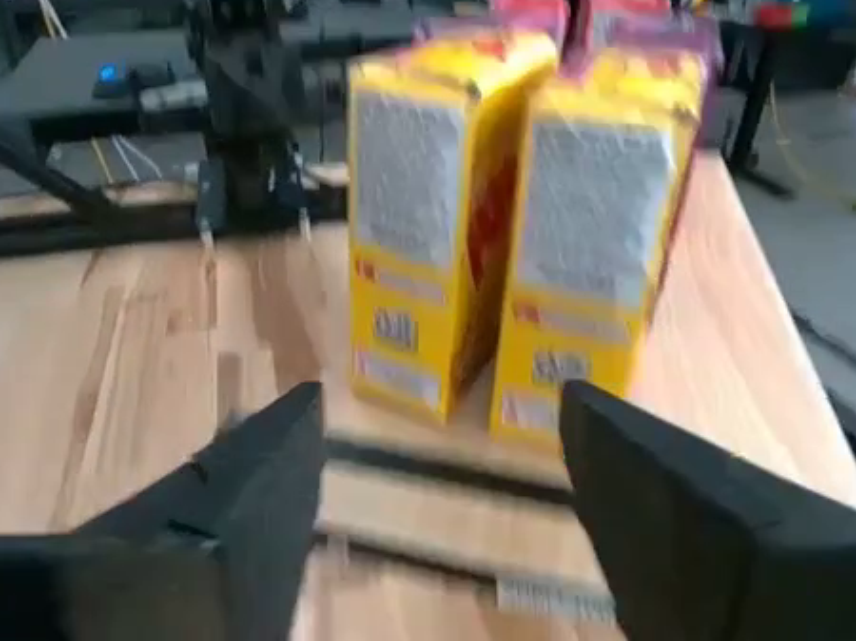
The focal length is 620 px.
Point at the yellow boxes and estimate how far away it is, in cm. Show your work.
Position in the image: (522, 223)
Edge pixels: (515, 232), (664, 262)
Span in the image = √((664 - 515)² + (262 - 232)²) = 152 px
True span ≈ 4.2 cm
Distance from the camera = focal length · true span / span in the image = 620 · 4.2 / 152 = 17.1 cm
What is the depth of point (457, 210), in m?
0.18
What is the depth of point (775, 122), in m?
3.73
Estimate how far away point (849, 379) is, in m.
1.82
